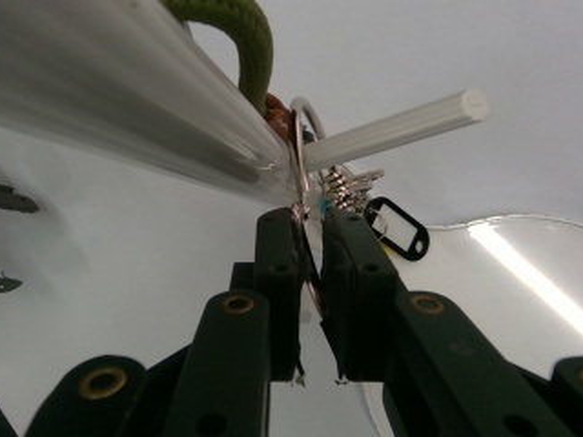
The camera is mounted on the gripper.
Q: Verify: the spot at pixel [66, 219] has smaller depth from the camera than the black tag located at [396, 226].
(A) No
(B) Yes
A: A
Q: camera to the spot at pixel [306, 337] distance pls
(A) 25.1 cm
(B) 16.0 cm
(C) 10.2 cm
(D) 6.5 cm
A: A
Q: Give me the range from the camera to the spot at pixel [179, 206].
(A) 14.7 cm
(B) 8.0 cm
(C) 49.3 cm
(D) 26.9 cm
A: D
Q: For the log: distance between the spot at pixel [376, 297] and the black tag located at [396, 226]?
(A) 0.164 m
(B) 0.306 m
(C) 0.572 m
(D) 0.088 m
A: A
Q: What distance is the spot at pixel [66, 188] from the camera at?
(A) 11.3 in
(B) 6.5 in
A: A
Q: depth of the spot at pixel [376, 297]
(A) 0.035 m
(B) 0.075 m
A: B
